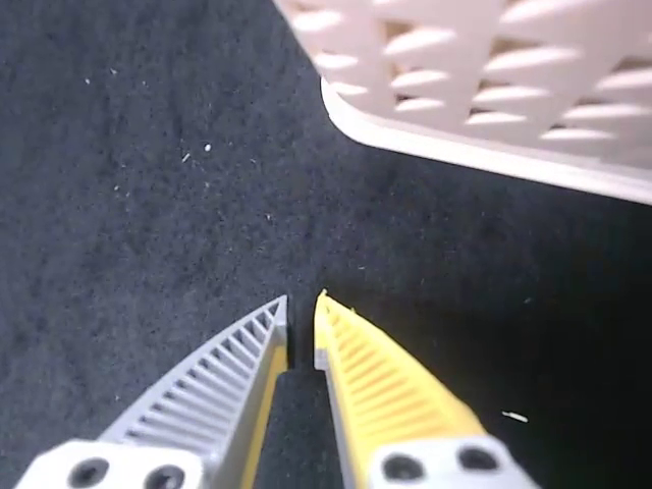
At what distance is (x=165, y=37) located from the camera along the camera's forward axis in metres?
0.191

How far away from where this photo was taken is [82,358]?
0.183m

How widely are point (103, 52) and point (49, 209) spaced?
7.1cm

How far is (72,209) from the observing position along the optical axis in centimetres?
19.4

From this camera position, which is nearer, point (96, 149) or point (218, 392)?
point (218, 392)

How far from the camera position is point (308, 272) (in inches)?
6.57

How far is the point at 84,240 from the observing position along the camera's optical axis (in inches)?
7.53

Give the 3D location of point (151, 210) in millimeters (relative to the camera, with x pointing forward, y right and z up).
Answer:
(185, -70, 13)

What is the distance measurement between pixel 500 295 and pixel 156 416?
0.362 feet

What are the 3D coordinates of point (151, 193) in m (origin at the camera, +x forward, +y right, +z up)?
(0.186, -0.070, 0.020)

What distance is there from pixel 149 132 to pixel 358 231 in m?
0.096

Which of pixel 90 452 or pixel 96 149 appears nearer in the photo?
pixel 90 452

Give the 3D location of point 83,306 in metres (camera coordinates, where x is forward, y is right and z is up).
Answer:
(0.188, -0.098, -0.026)

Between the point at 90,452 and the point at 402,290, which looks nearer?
the point at 90,452

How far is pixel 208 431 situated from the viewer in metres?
0.085

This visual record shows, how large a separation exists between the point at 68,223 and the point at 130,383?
7.4 centimetres

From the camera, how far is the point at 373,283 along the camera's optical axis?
161 mm

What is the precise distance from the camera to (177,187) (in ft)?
0.601

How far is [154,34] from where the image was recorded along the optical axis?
193 millimetres

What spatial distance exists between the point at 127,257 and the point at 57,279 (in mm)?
35

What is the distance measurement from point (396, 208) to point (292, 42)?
0.253 feet
